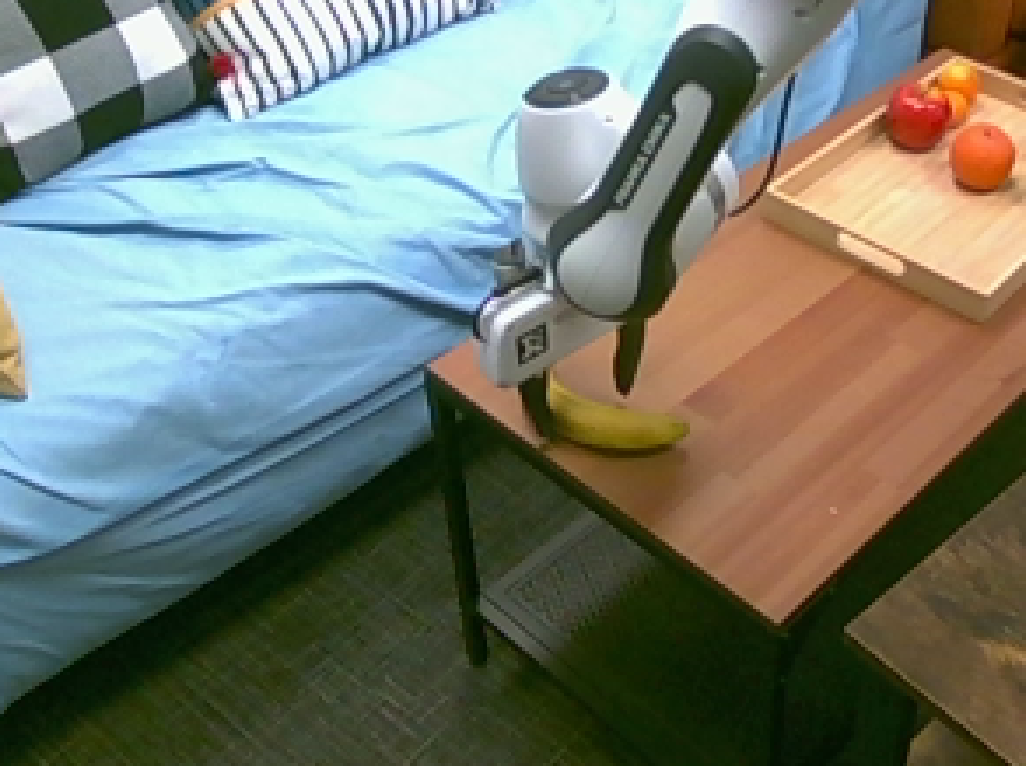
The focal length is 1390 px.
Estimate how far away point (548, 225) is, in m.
1.11
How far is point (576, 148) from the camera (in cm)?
106.8
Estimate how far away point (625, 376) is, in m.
1.28
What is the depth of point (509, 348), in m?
1.14
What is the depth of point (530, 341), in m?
1.16
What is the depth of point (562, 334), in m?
1.18
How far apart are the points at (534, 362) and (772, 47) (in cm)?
39.5
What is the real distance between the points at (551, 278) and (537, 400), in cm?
13.3
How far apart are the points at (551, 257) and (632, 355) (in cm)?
18.2
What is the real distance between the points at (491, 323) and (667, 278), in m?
0.20
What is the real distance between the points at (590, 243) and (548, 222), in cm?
12.6
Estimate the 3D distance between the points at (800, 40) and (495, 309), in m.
0.37
